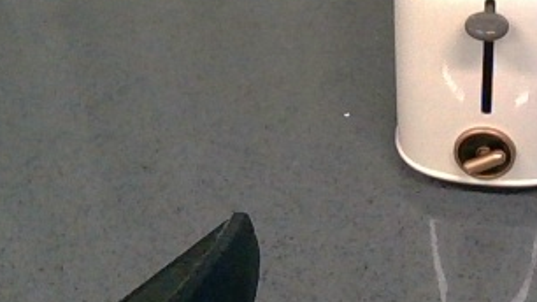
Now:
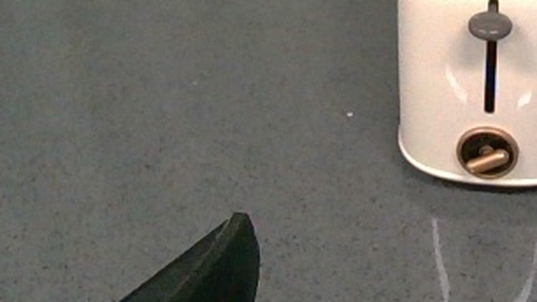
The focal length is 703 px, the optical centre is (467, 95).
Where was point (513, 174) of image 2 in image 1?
[510, 175]
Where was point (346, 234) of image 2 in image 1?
[343, 235]
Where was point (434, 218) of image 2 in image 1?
[431, 219]
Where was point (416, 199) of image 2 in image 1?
[414, 199]
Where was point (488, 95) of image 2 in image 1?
[485, 95]
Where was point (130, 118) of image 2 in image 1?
[127, 119]
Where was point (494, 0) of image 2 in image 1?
[490, 0]
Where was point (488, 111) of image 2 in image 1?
[485, 111]
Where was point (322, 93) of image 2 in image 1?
[319, 94]
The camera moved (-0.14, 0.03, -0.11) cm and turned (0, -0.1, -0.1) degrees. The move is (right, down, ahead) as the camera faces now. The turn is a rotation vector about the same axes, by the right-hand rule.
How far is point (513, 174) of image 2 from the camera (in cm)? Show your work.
Match in image 1: (510, 175)
Lens distortion: small
With the camera's turn undone = (510, 175) rotated by (0, 0.1, 0.1) degrees = (511, 175)
Disparity in x = 511 - 513 = -2 px, too small to triangulate
Estimated depth: about 45.1 cm
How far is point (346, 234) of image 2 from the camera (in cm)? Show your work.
Match in image 1: (343, 235)
Lens distortion: small
With the camera's turn undone = (343, 235) rotated by (0, 0.1, 0.1) degrees = (344, 235)
Disparity in x = 344 - 346 = -2 px, too small to triangulate
Estimated depth: about 44.2 cm
